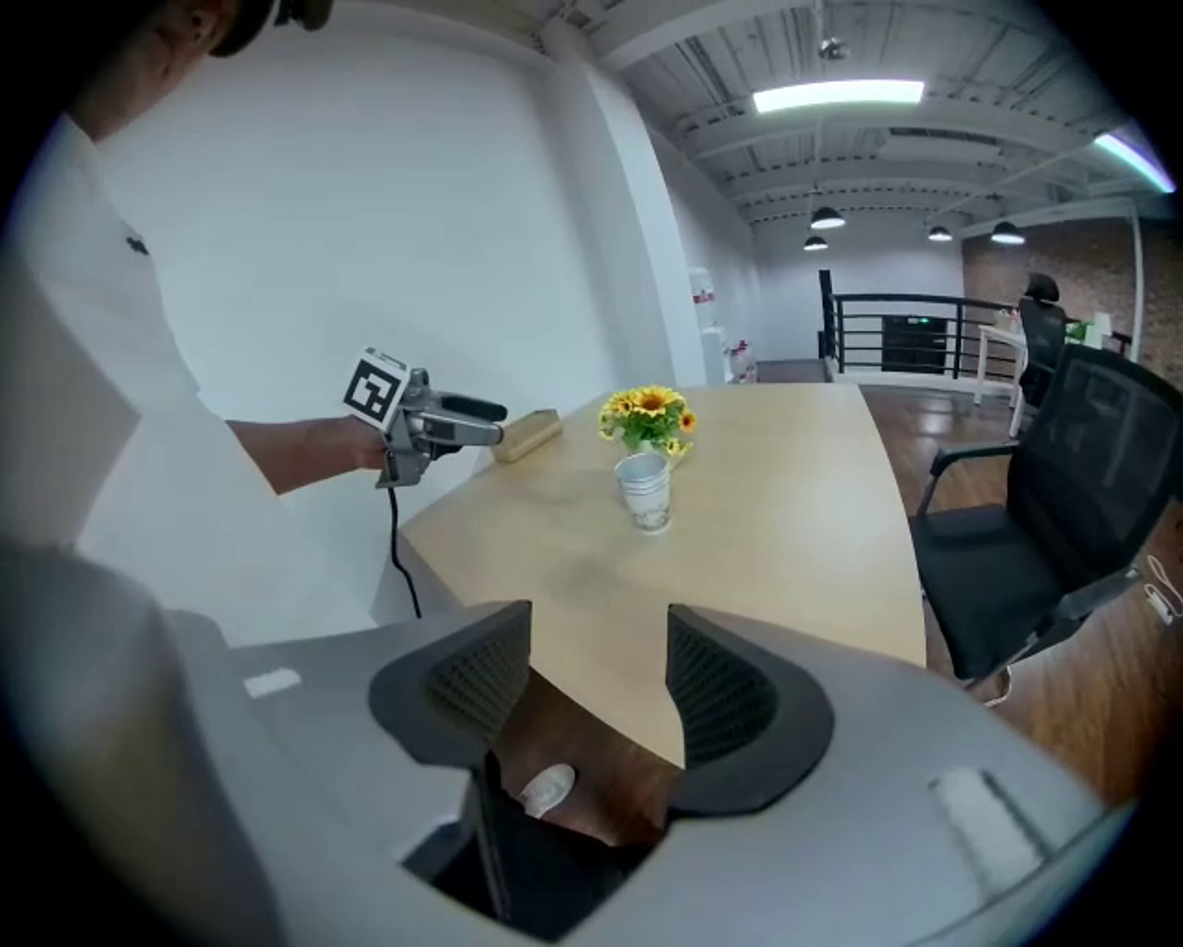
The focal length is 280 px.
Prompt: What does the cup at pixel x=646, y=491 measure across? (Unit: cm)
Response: 6.9 cm

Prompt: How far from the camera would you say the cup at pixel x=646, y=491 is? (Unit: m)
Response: 0.371 m

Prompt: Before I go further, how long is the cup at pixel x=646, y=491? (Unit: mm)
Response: 113 mm

